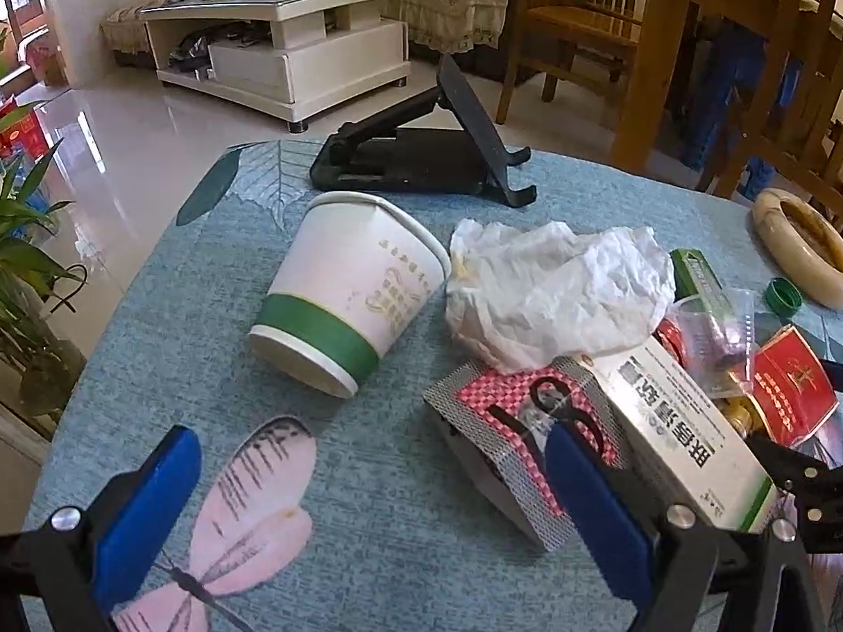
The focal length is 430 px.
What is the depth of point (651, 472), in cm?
13.5
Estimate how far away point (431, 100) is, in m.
0.233
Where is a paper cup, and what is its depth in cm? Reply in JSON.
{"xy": [347, 289], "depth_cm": 15.8}
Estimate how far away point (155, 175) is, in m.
1.207
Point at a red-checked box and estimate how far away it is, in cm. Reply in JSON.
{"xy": [513, 435], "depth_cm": 13.9}
